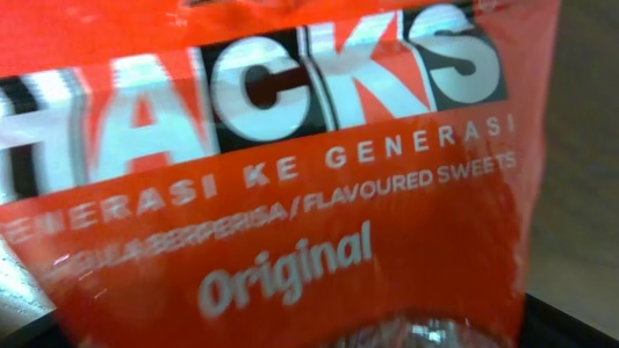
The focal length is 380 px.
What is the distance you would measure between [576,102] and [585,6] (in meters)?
0.023

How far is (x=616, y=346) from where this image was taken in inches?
2.46

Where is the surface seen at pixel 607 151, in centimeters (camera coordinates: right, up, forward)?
(8.1, 0.6, 10.5)

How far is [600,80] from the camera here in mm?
98

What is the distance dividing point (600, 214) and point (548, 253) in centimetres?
1.8

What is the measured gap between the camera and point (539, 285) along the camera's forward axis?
0.116m

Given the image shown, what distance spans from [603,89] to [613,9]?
19 mm

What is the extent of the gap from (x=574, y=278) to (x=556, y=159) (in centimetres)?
4.1

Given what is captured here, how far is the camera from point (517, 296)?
0.079m

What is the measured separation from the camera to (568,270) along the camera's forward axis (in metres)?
0.116

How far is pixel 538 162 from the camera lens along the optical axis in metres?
0.103

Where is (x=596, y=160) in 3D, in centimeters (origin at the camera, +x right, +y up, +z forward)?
(7.9, 0.4, 10.5)

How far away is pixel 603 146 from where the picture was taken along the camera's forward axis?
0.104 meters

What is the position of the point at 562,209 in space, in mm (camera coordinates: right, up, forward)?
(72, -10, 109)

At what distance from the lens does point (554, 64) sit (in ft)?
0.311

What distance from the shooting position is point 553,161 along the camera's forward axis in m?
0.104

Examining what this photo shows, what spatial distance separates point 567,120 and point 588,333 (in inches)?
2.24
